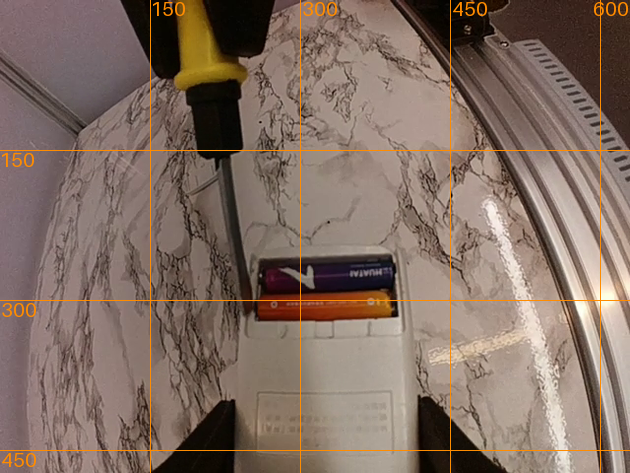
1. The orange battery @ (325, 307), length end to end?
4.2 centimeters
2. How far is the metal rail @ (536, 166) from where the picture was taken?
23.7 centimeters
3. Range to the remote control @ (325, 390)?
8.6 centimeters
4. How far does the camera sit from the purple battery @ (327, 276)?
10.8 centimeters
